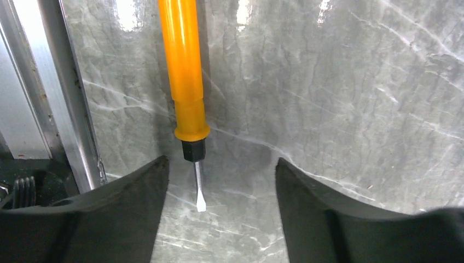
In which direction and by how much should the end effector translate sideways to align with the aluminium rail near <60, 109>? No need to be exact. That's 0.09 m to the left.
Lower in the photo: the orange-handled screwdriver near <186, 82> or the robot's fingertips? The robot's fingertips are lower in the photo.
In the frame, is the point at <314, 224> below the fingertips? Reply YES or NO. YES.
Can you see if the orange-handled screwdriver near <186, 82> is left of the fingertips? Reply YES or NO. YES
